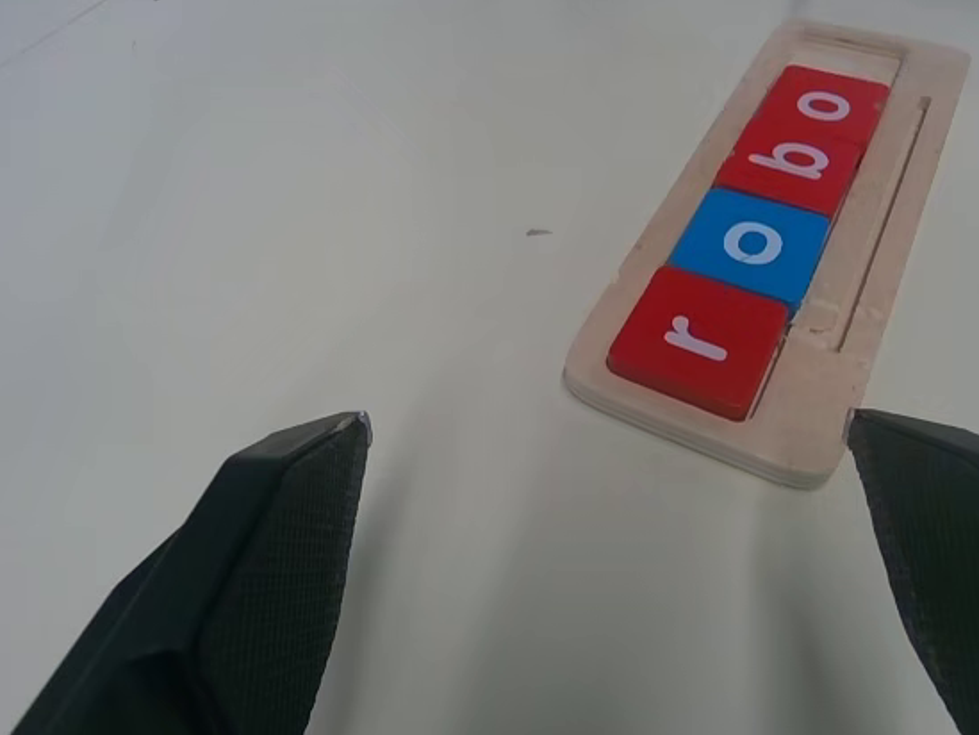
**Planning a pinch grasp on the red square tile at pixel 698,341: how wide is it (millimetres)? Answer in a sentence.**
A gripper closing on the red square tile at pixel 698,341 needs an opening of about 31 millimetres.

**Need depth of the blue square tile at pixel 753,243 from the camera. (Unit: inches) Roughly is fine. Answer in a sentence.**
In this image, the depth of the blue square tile at pixel 753,243 is roughly 7 inches.

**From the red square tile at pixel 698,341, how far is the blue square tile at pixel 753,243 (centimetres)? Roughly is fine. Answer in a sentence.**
The distance separating the red square tile at pixel 698,341 and the blue square tile at pixel 753,243 is roughly 3 centimetres.

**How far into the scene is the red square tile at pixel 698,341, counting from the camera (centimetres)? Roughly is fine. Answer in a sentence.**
The red square tile at pixel 698,341 has a depth from the camera of 15 centimetres.

